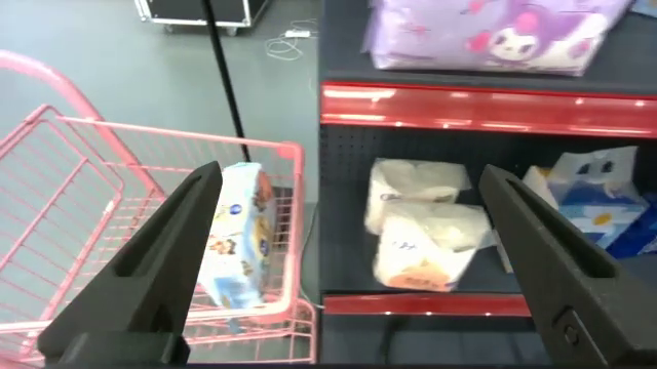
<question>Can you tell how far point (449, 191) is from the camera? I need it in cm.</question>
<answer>~59.3 cm</answer>
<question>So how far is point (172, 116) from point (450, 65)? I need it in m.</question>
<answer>~1.742 m</answer>
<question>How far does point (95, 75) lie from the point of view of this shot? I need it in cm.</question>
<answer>~200.9 cm</answer>
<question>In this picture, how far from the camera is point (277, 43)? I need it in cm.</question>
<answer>~225.3 cm</answer>
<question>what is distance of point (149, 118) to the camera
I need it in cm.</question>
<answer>~175.8 cm</answer>
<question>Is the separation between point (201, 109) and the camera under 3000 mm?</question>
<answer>Yep</answer>
